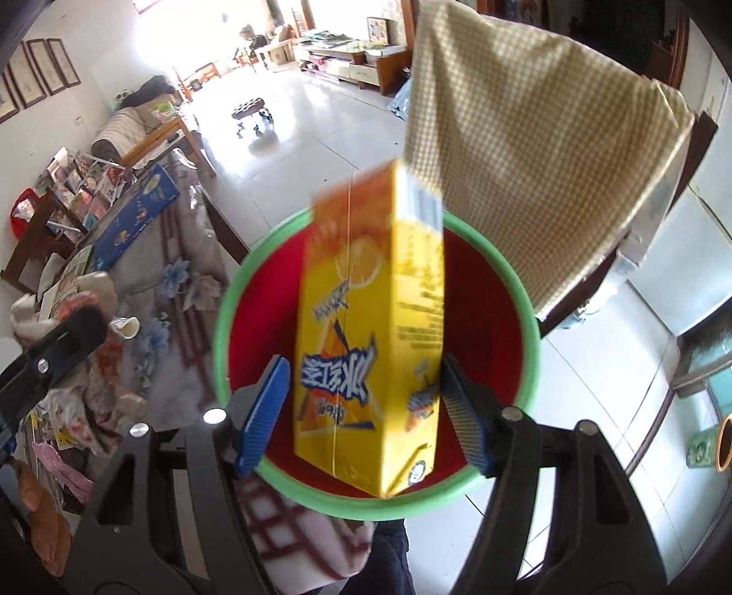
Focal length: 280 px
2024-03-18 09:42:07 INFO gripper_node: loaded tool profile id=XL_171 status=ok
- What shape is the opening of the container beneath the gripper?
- Round
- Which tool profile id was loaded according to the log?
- The loaded tool profile id was XL_171.
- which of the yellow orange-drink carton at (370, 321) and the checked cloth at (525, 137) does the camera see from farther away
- The checked cloth.
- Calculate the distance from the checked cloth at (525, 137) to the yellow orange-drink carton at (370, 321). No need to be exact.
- Approx. 35 centimetres.
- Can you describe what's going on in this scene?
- A gripper is holding a yellow and orange drink carton above a red container with a green rim. Around it is a home interior with a flower-patterned tablecloth on the left, a checked cloth draped on the right and a pale tiled floor. Framed pictures hang on the wall, and bright light comes in from the far end.
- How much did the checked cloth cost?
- The photo can't tell me what the checked cloth cost.
